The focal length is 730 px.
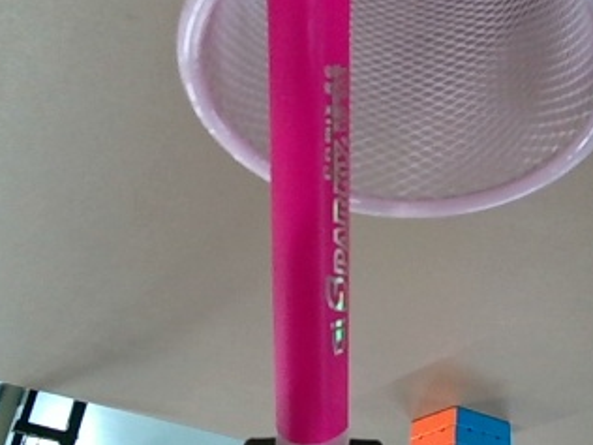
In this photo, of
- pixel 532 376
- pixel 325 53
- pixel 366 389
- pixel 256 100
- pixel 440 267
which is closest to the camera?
pixel 325 53

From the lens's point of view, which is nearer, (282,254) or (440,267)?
(282,254)

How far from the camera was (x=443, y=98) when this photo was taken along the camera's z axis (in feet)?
0.631

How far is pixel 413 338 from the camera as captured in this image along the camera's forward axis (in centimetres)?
47.4

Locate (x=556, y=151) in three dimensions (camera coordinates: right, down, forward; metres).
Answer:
(0.059, -0.016, 0.159)

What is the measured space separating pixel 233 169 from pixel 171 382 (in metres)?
0.307

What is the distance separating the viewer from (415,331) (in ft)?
1.517

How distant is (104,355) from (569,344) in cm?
33.6

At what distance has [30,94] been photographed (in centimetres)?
30.9

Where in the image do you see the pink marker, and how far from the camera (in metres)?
[308, 218], 0.126 metres

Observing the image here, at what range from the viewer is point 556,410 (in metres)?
0.560

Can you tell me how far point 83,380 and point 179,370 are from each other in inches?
3.70

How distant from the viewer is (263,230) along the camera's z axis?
1.244 ft

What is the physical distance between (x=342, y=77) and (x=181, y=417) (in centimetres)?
59.6

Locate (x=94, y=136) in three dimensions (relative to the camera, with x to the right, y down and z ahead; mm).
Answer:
(-88, -38, 328)

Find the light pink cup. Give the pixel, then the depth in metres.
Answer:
(408,32), 0.208 metres

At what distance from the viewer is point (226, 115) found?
15.4 centimetres

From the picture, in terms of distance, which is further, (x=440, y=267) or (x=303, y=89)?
(x=440, y=267)

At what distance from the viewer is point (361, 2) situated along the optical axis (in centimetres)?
21.4
